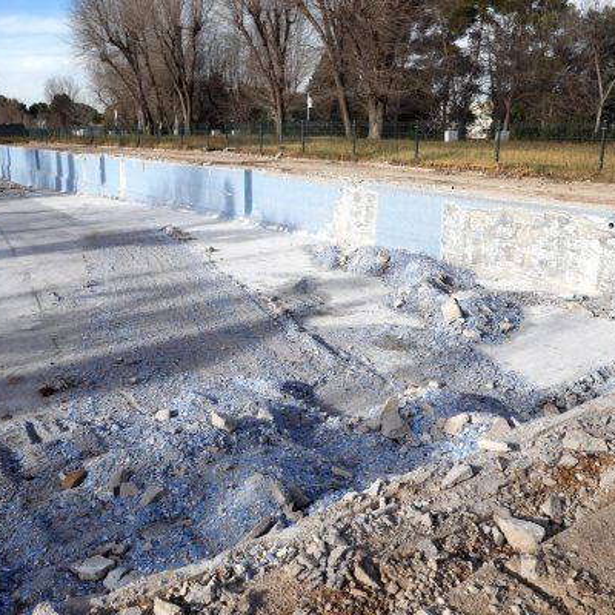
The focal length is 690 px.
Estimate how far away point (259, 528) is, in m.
4.629
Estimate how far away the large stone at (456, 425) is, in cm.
633.2
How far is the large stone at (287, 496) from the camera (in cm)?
496.3
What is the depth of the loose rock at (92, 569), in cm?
434.2
